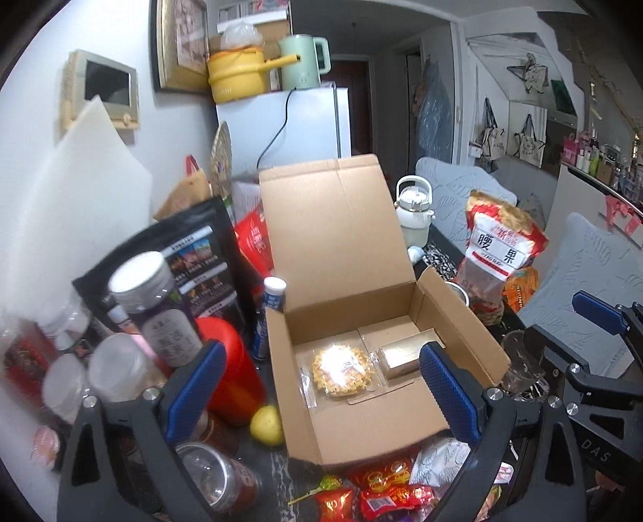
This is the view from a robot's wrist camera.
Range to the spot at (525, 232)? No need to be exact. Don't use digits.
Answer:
three hundred seven millimetres
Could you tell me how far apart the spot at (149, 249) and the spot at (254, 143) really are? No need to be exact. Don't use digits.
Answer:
seven hundred forty-nine millimetres
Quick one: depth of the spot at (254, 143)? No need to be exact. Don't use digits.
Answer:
eight hundred thirty millimetres
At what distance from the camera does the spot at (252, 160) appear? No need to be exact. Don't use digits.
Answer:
eight hundred seventy millimetres
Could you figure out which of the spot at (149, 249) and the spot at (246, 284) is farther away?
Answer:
the spot at (246, 284)
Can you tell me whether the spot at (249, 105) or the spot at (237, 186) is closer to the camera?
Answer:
the spot at (237, 186)
